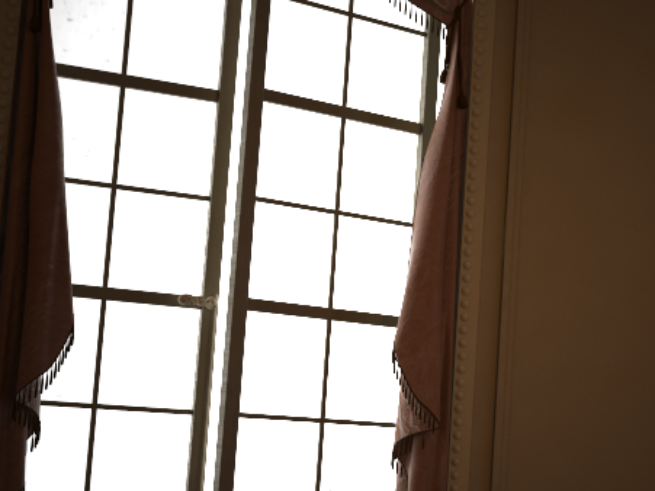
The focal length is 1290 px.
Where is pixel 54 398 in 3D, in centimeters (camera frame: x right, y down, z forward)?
(-76, 43, 366)

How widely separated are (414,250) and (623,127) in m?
0.77

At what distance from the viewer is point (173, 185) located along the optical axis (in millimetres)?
3843

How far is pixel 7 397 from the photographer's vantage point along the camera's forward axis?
331 cm

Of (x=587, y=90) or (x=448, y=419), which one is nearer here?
(x=448, y=419)

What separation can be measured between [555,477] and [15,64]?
1902 millimetres

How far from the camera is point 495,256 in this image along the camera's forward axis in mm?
3838

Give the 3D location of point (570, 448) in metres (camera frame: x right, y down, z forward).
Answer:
(0.72, 0.60, 3.77)

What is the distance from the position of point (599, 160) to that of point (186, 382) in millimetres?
1407

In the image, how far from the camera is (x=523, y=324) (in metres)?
3.81

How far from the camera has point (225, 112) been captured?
12.8ft

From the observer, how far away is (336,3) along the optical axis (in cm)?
401

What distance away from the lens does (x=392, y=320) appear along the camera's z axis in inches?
157

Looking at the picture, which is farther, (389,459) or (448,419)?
(389,459)

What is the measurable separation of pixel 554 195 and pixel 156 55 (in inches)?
49.3

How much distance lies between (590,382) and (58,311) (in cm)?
156

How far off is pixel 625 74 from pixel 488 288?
0.80m

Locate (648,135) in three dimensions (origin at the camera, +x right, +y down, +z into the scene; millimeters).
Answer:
(987, -339, 3910)

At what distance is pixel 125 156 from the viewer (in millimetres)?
3807

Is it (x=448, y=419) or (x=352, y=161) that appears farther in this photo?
(x=352, y=161)

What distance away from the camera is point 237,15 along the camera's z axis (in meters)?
3.95
